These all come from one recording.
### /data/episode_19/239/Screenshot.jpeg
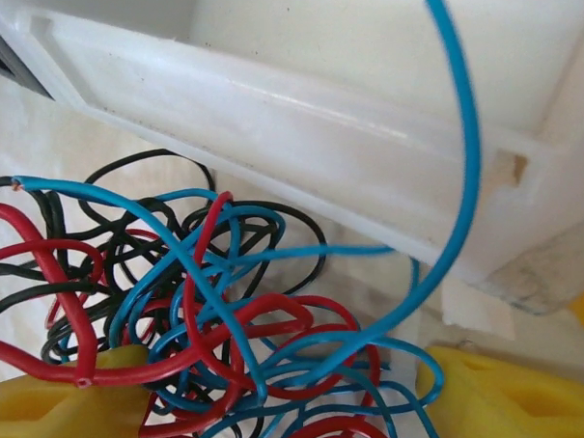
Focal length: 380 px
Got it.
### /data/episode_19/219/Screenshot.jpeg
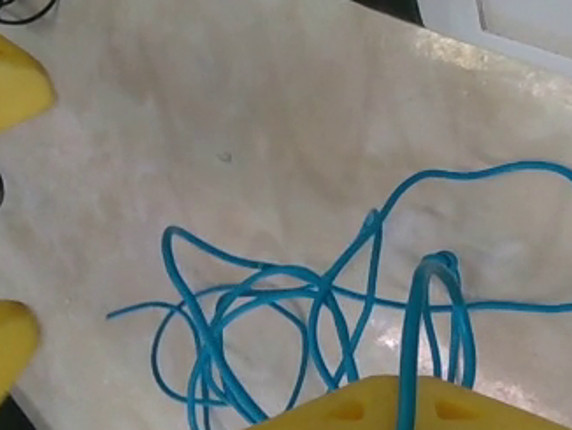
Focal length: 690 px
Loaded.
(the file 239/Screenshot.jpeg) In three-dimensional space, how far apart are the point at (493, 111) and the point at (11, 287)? Looks like 21.1 centimeters.
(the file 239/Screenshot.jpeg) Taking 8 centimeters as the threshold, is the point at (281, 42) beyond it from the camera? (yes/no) Yes.
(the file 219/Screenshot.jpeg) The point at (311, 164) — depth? Its depth is about 20.6 centimeters.
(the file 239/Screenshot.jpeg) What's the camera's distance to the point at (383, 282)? I'd say 9.7 centimeters.
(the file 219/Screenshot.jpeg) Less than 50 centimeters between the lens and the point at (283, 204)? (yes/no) Yes.
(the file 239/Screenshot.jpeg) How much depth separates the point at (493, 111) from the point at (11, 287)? The point at (11, 287) is farther by 9.7 centimeters.
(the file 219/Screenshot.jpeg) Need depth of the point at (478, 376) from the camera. Its depth is about 17.4 centimeters.
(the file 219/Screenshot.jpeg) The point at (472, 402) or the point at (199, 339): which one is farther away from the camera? The point at (199, 339) lies farther out.
